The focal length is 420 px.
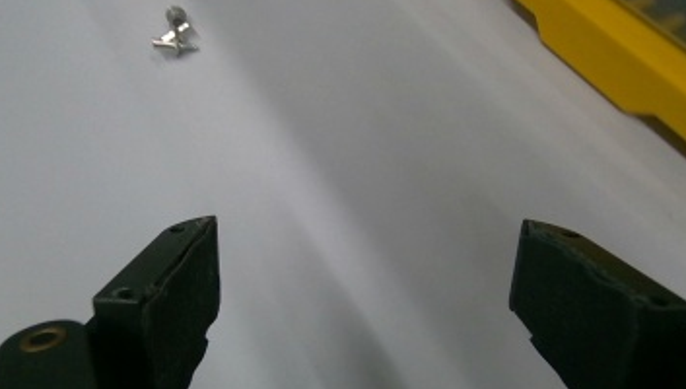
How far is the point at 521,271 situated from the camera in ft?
0.311

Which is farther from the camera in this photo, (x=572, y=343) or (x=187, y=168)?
(x=187, y=168)

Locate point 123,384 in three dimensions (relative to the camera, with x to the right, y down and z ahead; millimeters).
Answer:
(-35, 30, 65)

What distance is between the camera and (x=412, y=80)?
7.50 inches

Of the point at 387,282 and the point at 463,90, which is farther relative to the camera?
the point at 463,90

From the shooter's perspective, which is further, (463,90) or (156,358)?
(463,90)

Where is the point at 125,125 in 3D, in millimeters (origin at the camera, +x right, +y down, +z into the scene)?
(-98, -31, 186)

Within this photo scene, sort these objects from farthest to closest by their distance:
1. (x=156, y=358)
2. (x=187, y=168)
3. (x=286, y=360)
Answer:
(x=187, y=168) > (x=286, y=360) > (x=156, y=358)

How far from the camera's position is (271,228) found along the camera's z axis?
6.38 inches

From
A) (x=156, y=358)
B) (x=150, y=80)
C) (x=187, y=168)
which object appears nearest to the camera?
(x=156, y=358)

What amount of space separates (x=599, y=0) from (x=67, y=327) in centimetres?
21.4

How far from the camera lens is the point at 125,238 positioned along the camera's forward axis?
0.162 m

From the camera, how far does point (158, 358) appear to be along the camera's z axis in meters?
0.066

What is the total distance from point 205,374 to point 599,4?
0.209 metres

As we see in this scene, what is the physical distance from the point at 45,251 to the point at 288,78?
0.407ft

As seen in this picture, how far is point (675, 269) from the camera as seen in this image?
15.6 cm

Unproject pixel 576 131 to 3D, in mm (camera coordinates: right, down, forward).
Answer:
(97, -26, 180)

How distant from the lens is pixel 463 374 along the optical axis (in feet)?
0.457

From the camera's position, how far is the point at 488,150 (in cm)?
17.6

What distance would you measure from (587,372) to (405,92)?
0.137 meters

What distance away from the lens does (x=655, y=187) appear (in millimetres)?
170

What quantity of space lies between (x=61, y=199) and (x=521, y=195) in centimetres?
18.8

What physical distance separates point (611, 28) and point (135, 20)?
21.9 cm
